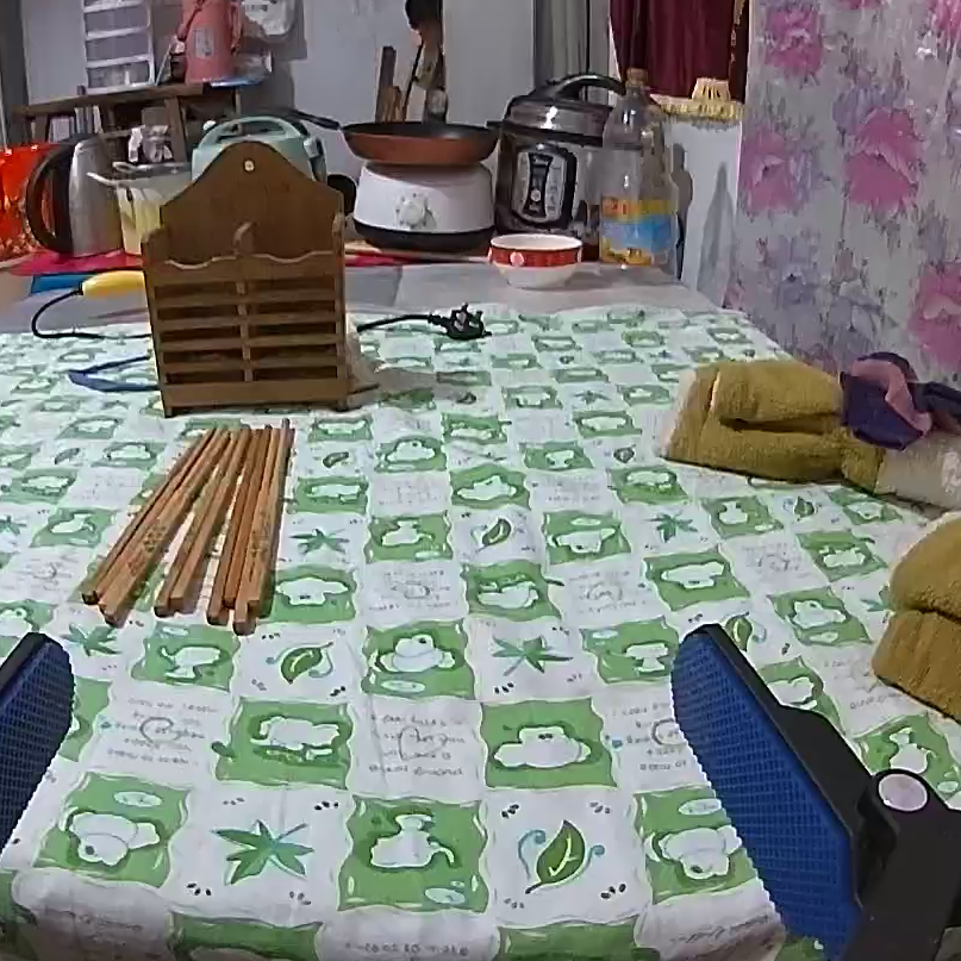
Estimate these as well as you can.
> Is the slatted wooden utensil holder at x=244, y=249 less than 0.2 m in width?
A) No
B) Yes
B
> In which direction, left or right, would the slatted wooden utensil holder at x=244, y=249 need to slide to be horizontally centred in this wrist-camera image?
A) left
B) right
B
